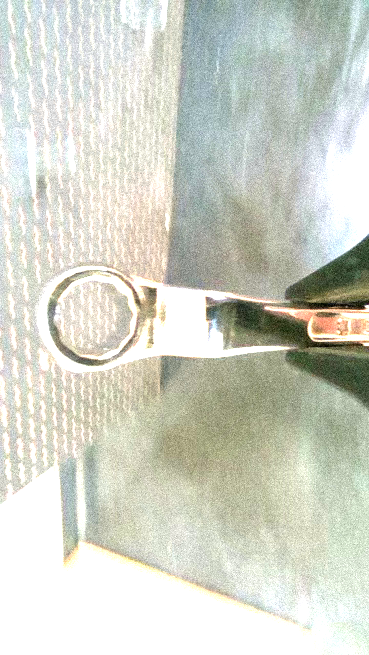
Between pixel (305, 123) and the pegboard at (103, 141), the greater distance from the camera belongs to pixel (305, 123).
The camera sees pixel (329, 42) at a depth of 35.8cm.
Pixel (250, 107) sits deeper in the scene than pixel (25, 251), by 13.9cm.
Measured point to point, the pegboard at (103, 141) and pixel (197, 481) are 50.1cm apart.
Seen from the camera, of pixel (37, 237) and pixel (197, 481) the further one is pixel (197, 481).
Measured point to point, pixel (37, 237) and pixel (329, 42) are 37.7cm apart.
